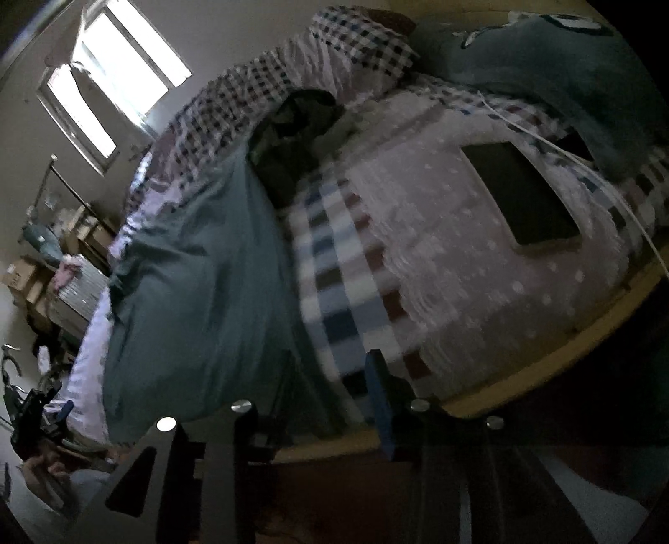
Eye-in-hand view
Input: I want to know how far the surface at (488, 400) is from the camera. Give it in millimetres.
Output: 176 mm
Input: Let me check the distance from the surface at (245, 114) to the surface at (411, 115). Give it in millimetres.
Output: 635 mm
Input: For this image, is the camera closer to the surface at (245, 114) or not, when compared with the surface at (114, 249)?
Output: yes
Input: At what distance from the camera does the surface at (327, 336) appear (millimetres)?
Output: 204 mm
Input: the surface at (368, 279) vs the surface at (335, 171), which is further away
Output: the surface at (335, 171)
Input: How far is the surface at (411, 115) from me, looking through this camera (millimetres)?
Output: 392 mm
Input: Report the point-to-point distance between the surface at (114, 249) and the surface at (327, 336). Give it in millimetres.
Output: 1210 mm
